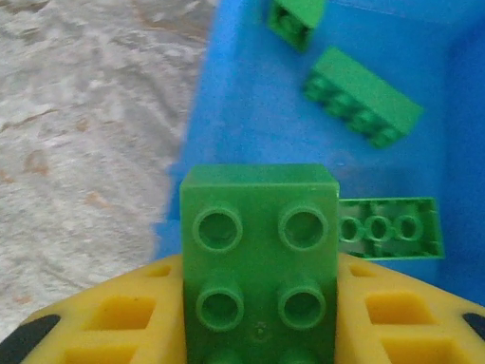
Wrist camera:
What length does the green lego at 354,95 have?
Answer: 0.062 m
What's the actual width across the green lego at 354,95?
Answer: 0.033 m
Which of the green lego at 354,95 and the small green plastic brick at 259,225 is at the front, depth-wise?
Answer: the small green plastic brick
